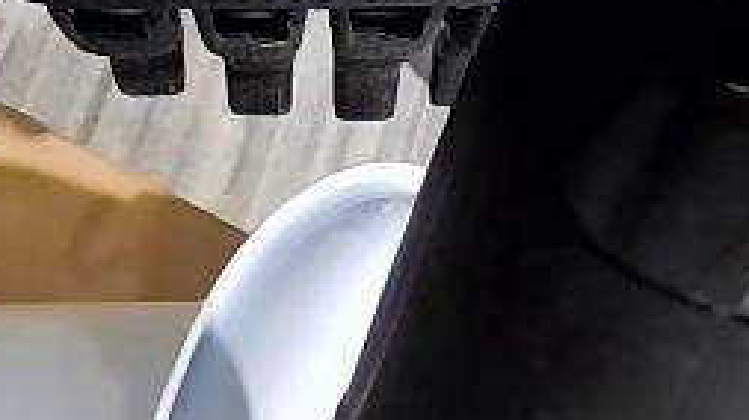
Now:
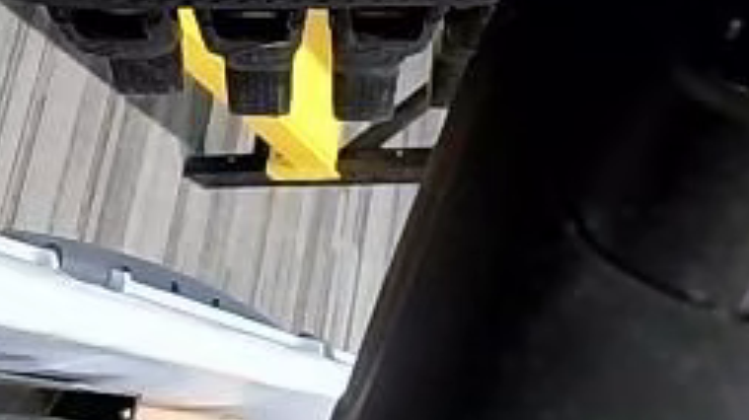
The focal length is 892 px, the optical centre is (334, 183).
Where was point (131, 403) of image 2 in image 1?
out of view
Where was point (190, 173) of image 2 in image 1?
hidden
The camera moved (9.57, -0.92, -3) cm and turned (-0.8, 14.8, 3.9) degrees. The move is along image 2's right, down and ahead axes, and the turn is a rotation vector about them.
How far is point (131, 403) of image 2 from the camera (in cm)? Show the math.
In image 1: out of view, so can't triangulate
Depth: about 38.7 cm
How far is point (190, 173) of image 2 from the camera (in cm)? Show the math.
In image 1: hidden, so can't triangulate
Depth: about 103.1 cm
